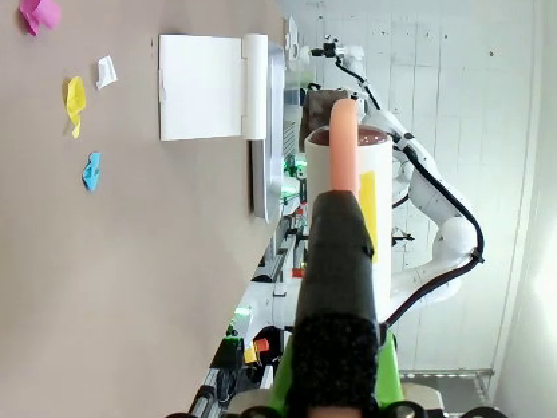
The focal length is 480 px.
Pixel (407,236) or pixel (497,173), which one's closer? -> Pixel (407,236)
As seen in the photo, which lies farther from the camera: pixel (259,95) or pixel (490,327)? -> Pixel (490,327)
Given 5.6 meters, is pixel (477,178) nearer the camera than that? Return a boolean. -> True
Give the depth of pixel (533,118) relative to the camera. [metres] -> 3.59 meters
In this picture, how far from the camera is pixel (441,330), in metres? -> 4.32 meters
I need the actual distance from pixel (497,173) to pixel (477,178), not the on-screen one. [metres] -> 0.18 meters
